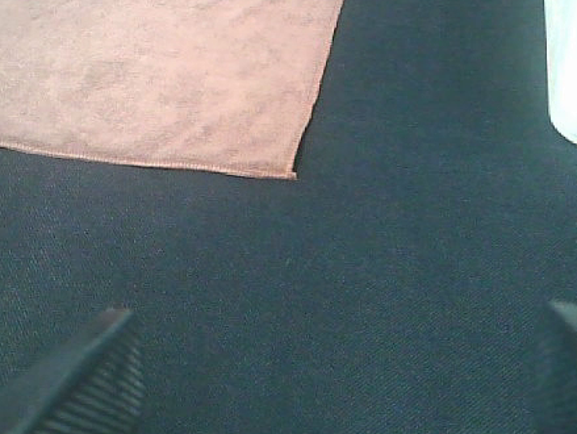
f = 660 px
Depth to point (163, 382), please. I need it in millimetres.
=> ~372 mm
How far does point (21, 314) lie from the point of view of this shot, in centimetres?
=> ~40.0 cm
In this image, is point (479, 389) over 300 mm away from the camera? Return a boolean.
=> True
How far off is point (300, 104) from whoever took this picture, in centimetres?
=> ~49.2 cm
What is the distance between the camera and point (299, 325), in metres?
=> ~0.387 m
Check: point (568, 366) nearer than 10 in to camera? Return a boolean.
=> True
